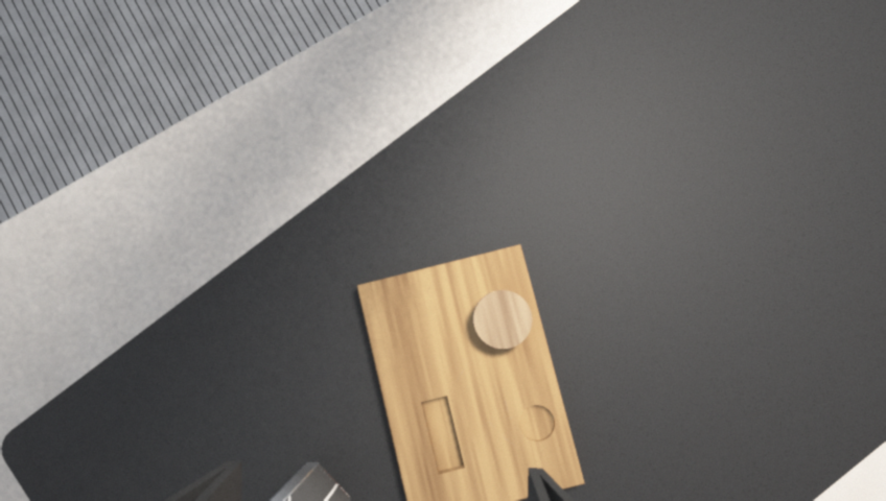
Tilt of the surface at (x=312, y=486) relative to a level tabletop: 73 deg
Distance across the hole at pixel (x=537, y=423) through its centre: 2cm
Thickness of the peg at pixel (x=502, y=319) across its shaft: 3cm
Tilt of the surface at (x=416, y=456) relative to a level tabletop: 0 deg
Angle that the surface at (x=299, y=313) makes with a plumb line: 90 deg
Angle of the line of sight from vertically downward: 6 deg
